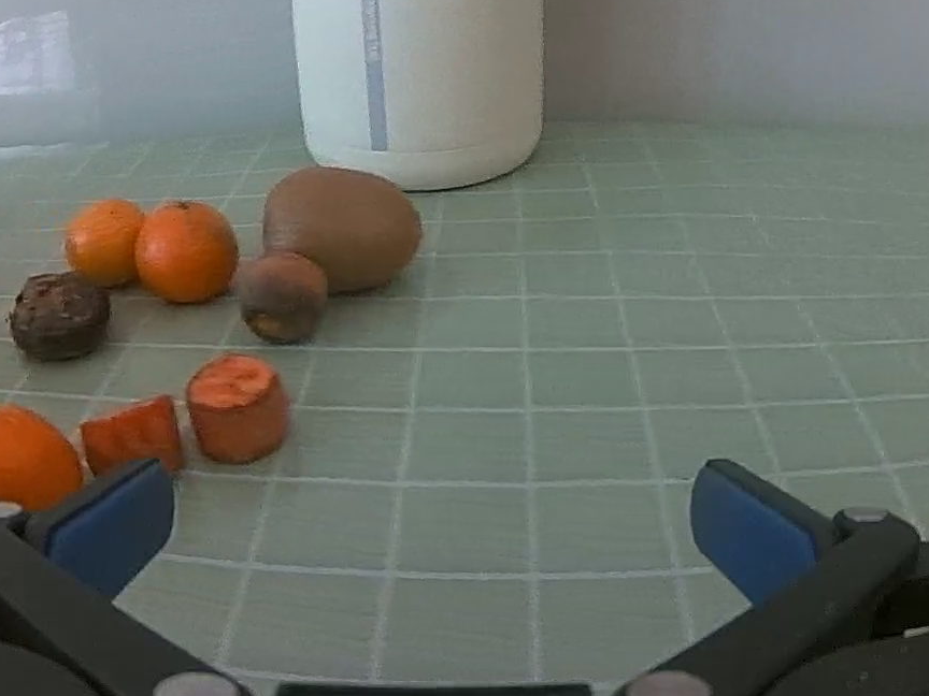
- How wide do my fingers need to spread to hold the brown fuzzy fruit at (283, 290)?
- Around 3.2cm, I'd say.
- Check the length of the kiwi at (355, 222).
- Approximately 6.0cm.
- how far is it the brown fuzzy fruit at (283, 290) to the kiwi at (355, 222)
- About 4.0cm.
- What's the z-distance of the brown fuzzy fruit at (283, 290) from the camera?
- Somewhere near 27.9cm.
